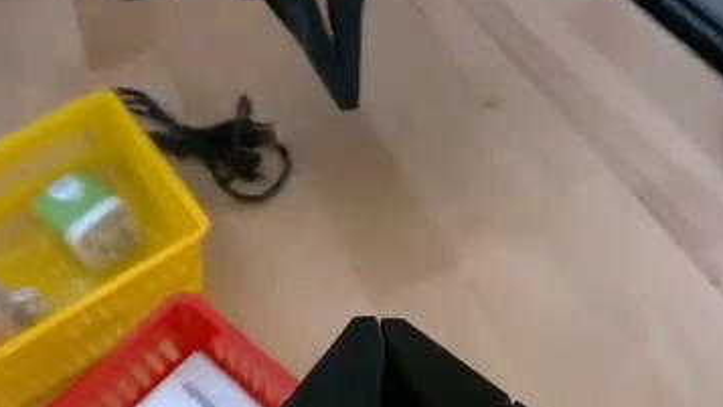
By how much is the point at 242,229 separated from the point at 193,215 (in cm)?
6.7

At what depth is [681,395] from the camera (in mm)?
264

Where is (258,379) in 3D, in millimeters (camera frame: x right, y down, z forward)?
(-38, 65, 235)

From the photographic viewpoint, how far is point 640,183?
33.3 cm

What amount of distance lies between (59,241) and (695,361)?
0.290 metres

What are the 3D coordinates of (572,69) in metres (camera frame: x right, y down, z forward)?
(0.119, -0.075, 0.386)

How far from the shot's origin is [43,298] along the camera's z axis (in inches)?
11.86

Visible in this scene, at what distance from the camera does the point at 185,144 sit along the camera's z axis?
1.181 feet

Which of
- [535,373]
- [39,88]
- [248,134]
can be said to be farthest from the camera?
[39,88]

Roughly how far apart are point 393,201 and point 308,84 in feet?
0.339

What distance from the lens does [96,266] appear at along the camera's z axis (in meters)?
0.307

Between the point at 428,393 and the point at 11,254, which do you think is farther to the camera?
the point at 11,254

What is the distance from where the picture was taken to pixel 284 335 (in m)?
0.289

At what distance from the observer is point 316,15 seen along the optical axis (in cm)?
29.9

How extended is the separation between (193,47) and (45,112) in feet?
0.329

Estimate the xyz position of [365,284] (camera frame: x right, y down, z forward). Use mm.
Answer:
(2, 38, 304)

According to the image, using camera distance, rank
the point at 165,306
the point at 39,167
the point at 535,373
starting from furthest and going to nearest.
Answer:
1. the point at 39,167
2. the point at 535,373
3. the point at 165,306

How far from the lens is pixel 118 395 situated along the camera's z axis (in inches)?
9.26

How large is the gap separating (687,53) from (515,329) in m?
0.209

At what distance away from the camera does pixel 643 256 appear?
30.6cm

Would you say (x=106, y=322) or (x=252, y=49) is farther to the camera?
(x=252, y=49)

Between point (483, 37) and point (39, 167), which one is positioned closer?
point (39, 167)

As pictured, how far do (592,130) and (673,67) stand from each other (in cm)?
7.0
